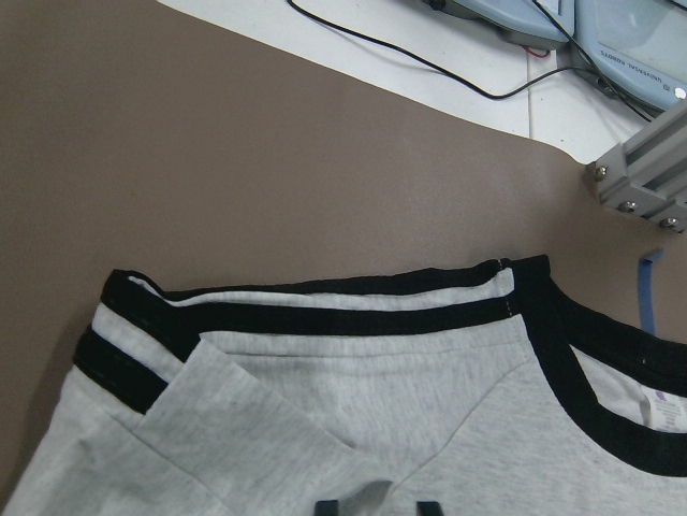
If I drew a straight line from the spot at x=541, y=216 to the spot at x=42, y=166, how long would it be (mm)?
approx. 256mm

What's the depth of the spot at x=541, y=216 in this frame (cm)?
approx. 29.2cm

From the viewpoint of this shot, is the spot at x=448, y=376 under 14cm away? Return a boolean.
false

